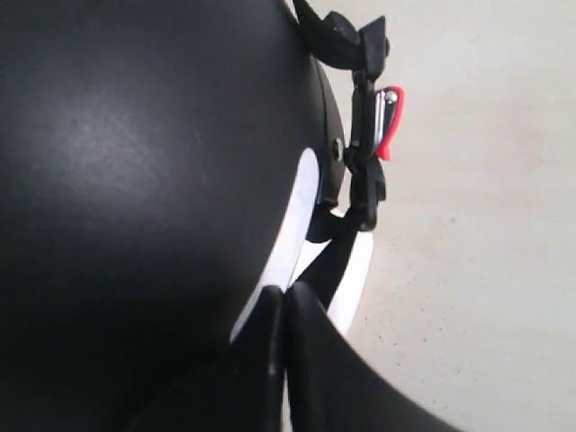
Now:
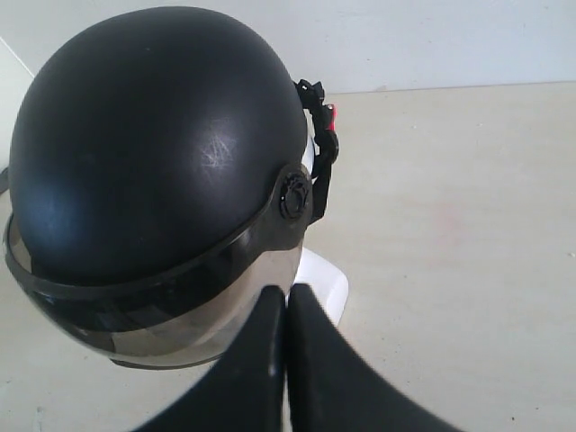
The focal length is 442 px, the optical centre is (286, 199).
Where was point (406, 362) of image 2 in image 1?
[454, 344]
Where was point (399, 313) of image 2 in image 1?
[444, 275]
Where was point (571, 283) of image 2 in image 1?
out of view
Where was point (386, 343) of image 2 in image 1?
[427, 317]
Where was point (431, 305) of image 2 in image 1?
[490, 265]
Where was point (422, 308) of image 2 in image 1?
[477, 269]
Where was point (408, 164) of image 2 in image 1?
[456, 42]
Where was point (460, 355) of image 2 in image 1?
[531, 338]
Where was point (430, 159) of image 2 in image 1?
[491, 33]
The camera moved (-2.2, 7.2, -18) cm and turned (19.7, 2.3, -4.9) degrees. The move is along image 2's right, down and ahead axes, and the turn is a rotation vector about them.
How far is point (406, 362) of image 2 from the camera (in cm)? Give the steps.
Same point in image 1: (454, 344)
Lens distortion: small
With the camera's turn undone = (454, 344) rotated by (-19.7, -2.3, 4.9) degrees = (444, 556)
Parallax in y = 556 - 362 = 194 px
Pixels from centre = 556 - 199 = 357 px
Depth = (focal length * move down - pixels from centre * move ahead) / parallax = (442 * 7.2 - 357 * (-18)) / 194 = (3182.4 - (-6426)) / 194 = 9608.4 / 194 = 49.5 cm
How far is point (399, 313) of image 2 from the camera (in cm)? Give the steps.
Same point in image 1: (444, 275)
Lens distortion: small
With the camera's turn undone = (444, 275) rotated by (-19.7, -2.3, 4.9) degrees = (429, 461)
Parallax in y = 461 - 313 = 148 px
Pixels from centre = 461 - 199 = 262 px
Depth = (focal length * move down - pixels from centre * move ahead) / parallax = (442 * 7.2 - 262 * (-18)) / 148 = (3182.4 - (-4716)) / 148 = 7898.4 / 148 = 53.4 cm
